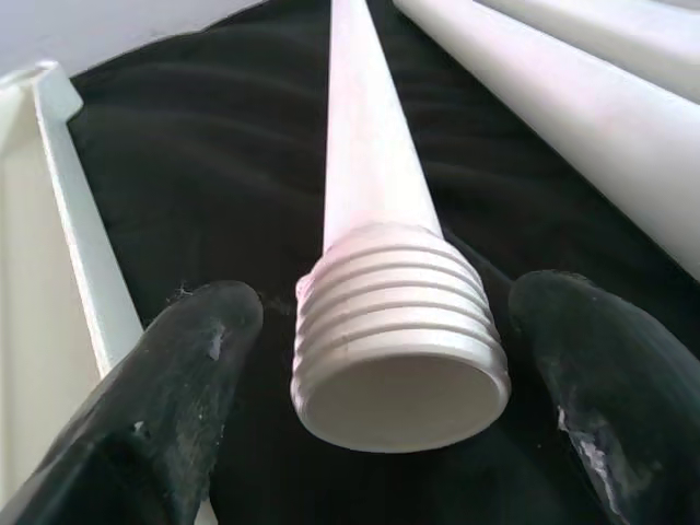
Question: Which is nearer to the camera, would you say: the point at 617,186 or the point at 532,88?
Answer: point at 617,186

Question: Straight-line distance, the point at 617,186 to the point at 424,311 (centimetres)? Number only.
Answer: 9.8

Question: Please give distance of the point at 461,326 from the point at 533,278. I need it in centimetres. Number only.
Answer: 2.1

Question: Measure the straight-line distance from the point at 532,88 to the point at 559,371. I need it in centimetres. Number only.
Answer: 14.1

